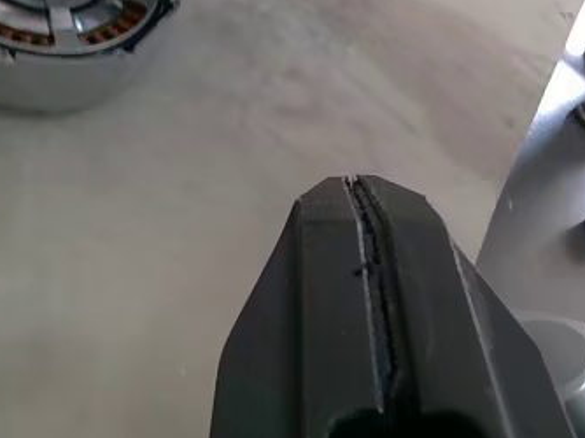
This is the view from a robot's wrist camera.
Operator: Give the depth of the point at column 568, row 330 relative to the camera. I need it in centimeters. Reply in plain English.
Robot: About 46.5 centimeters from the camera.
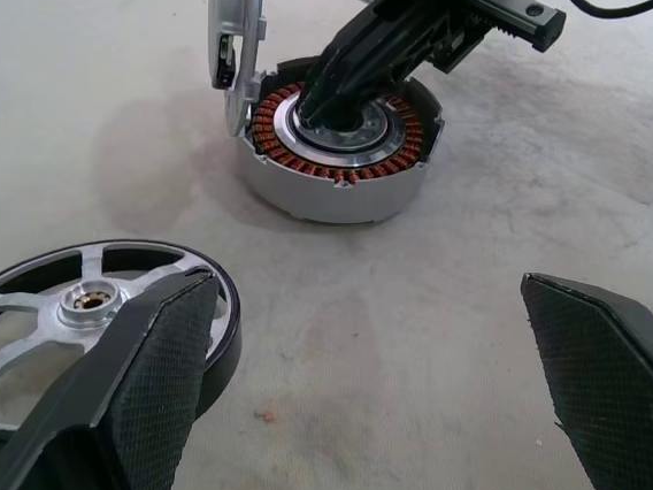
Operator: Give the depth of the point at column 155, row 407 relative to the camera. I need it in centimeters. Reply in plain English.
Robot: About 7.0 centimeters from the camera.
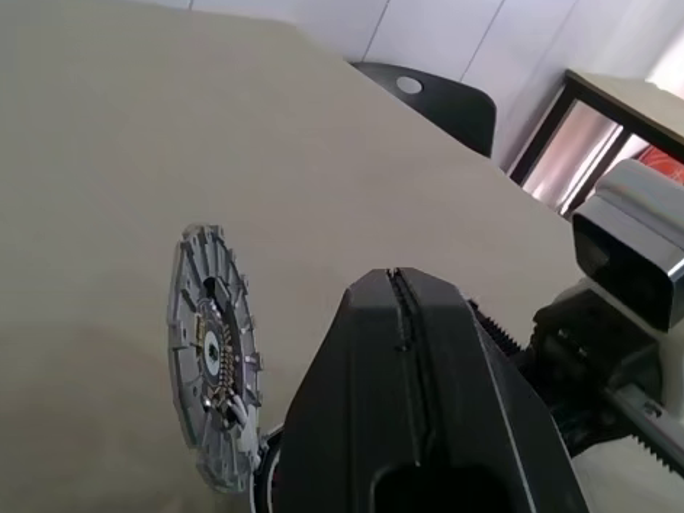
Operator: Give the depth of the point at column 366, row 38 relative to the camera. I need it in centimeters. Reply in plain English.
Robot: About 92.1 centimeters from the camera.
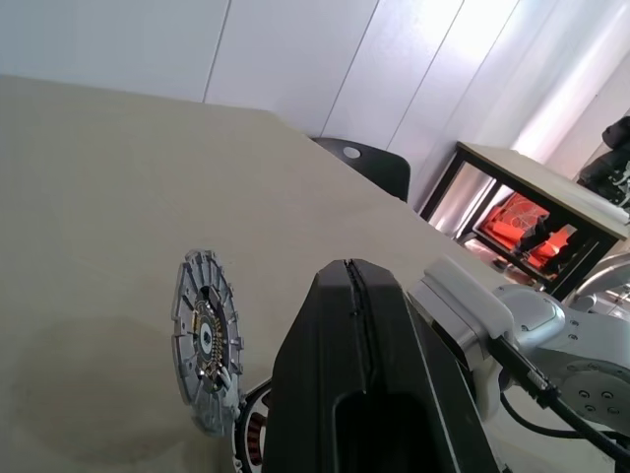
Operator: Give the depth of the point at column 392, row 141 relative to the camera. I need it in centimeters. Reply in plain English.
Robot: About 119.6 centimeters from the camera.
